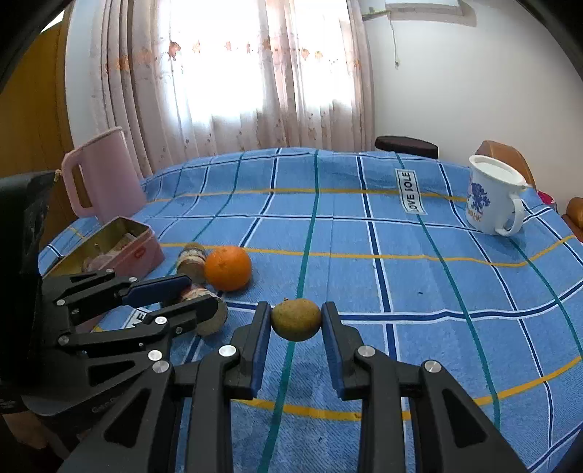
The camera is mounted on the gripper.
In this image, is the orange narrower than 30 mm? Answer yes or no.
No

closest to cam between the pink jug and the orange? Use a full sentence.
Between the pink jug and the orange, the one closer to the camera is the orange.

